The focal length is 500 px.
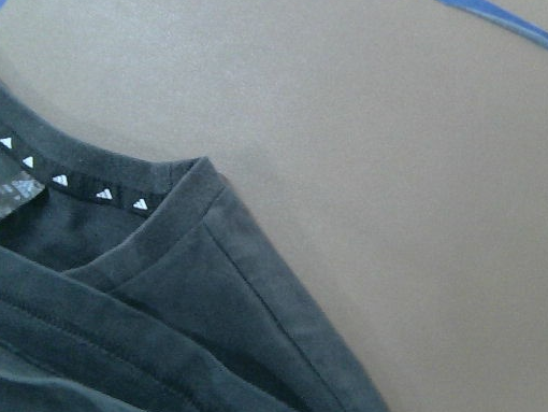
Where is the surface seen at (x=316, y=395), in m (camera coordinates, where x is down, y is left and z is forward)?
(0.071, -0.016, 0.185)

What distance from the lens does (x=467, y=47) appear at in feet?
0.664

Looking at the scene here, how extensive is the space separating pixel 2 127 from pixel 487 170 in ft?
0.699

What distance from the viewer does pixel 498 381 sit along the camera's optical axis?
17.8 centimetres

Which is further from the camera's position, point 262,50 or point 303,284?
point 262,50

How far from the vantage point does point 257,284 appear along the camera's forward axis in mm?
196

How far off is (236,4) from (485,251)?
0.495 ft

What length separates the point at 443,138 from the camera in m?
0.198

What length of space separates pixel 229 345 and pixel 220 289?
2.2 centimetres

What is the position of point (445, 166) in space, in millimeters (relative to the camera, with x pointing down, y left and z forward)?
(-16, -68, 196)

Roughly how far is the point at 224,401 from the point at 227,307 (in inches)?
1.39

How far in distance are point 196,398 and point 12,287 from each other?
0.090 m

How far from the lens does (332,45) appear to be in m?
0.214

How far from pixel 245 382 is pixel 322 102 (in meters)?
0.117

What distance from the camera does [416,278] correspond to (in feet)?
0.623

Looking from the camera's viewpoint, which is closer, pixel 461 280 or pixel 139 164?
pixel 461 280

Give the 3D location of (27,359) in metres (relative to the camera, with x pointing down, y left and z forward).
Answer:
(0.063, 0.101, 0.204)

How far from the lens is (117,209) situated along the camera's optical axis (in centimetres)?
21.6

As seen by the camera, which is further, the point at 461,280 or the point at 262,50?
the point at 262,50

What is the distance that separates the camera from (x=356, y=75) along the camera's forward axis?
21.0 centimetres

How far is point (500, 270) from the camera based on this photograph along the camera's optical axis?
0.606 feet
